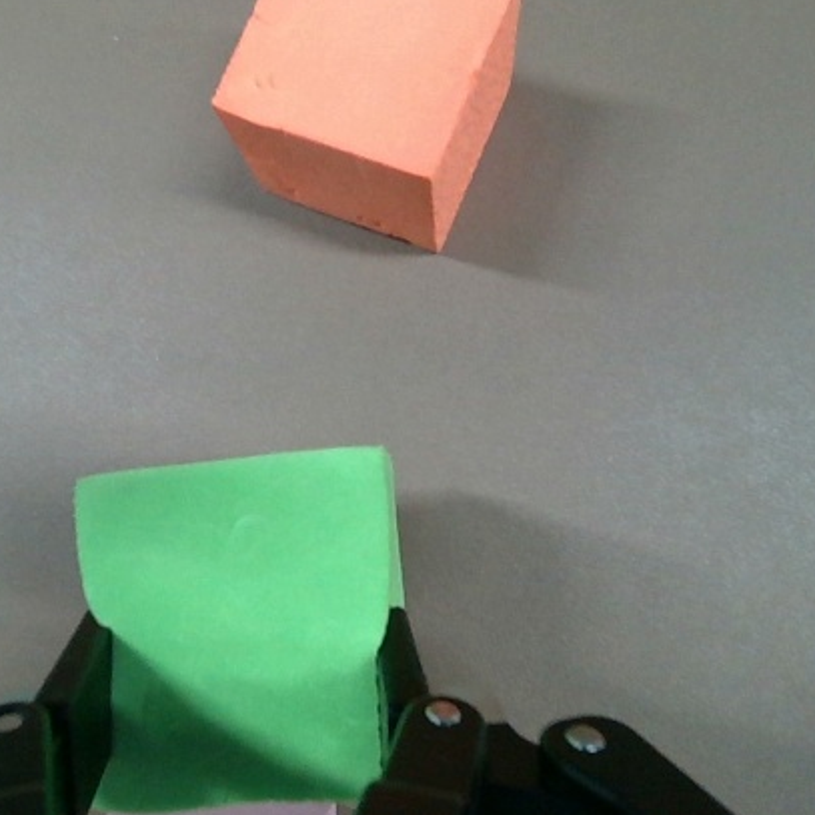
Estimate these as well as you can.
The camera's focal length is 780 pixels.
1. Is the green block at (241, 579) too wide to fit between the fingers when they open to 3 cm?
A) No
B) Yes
B
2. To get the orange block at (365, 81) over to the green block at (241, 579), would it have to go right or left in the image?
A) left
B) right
A
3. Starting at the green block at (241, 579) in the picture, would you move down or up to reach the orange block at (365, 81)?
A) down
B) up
B
